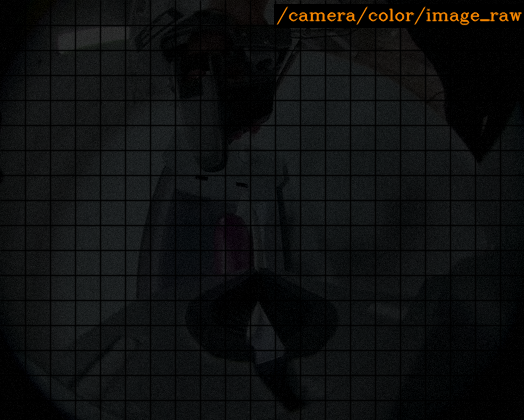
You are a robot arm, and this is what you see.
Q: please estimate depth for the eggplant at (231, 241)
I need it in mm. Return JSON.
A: {"result_mm": 137}
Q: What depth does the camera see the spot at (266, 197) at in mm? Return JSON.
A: {"result_mm": 274}
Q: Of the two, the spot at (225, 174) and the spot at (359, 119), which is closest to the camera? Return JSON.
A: {"result": "spot at (359, 119)"}
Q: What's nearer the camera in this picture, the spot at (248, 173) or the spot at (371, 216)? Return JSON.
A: {"result": "spot at (371, 216)"}
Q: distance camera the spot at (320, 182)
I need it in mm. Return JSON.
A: {"result_mm": 193}
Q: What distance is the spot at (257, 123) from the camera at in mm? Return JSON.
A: {"result_mm": 126}
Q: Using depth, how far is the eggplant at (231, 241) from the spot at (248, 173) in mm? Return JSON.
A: {"result_mm": 155}
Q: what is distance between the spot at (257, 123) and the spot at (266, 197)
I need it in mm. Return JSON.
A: {"result_mm": 167}
